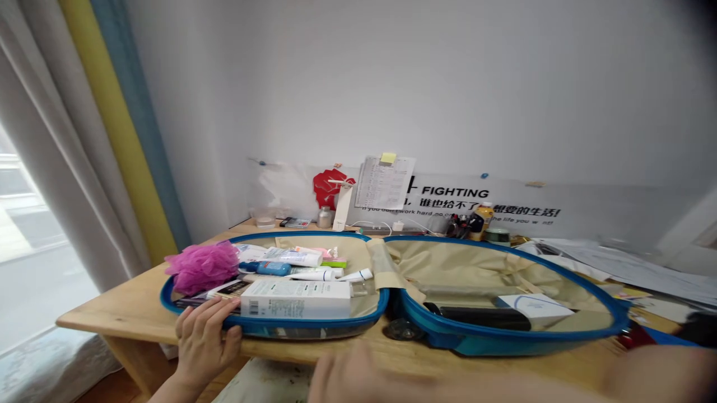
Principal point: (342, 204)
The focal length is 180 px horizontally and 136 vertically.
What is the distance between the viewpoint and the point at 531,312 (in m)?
0.352

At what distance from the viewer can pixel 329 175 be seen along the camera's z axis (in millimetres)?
788

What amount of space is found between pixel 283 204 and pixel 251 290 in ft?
2.347

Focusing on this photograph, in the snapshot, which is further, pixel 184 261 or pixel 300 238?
pixel 300 238

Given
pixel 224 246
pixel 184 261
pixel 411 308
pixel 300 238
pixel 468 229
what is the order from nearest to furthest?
pixel 411 308, pixel 184 261, pixel 224 246, pixel 300 238, pixel 468 229

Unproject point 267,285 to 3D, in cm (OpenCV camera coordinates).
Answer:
(-12.4, 17.8, 29.4)

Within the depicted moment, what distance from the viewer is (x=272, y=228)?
2.640 feet

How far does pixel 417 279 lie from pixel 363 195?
477 mm

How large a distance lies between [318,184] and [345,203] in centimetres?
17.3

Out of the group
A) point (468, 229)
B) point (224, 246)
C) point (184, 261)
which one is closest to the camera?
point (184, 261)

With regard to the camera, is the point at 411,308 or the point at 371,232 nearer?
the point at 411,308

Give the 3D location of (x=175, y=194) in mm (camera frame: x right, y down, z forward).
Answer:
(-671, -55, 712)

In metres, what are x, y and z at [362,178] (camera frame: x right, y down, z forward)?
(0.089, -0.152, 0.775)

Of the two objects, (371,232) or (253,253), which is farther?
(371,232)

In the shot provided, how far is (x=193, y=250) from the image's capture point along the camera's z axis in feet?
1.155

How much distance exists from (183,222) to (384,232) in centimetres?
88.5

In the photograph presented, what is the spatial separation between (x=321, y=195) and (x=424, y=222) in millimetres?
520

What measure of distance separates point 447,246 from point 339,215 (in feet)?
1.450

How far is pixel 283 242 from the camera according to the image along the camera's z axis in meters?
0.516

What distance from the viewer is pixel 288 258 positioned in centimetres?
42.4

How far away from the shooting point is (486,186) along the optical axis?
2.575 feet

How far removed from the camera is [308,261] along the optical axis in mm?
410

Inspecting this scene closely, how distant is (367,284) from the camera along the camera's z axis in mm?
362
